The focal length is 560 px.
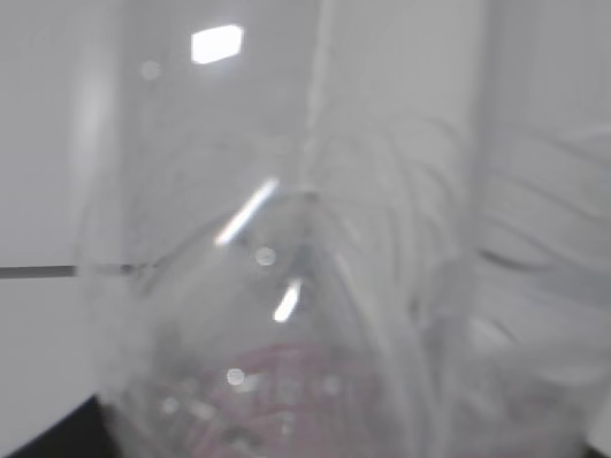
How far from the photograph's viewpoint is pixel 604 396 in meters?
0.28

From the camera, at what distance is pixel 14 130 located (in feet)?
1.23

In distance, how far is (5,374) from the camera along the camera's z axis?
39.5 centimetres

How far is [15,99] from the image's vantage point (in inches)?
14.63

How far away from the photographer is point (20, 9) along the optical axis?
0.36 metres

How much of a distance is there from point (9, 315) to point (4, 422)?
7.3 cm

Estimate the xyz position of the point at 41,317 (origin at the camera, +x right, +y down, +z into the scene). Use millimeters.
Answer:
(-181, 60, 395)

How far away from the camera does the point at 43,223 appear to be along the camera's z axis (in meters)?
0.39

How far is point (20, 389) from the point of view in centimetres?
39.8

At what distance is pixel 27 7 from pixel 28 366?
0.24 m

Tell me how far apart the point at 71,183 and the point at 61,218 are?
0.03 meters

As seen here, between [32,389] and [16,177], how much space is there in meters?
0.15

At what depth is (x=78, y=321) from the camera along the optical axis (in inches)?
15.70

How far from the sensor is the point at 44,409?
0.40 m

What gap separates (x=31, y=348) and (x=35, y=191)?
108mm

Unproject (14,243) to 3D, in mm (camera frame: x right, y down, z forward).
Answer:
(-196, 9, 385)

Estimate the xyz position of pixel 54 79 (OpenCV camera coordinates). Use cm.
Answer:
(-16.6, -9.9, 37.3)
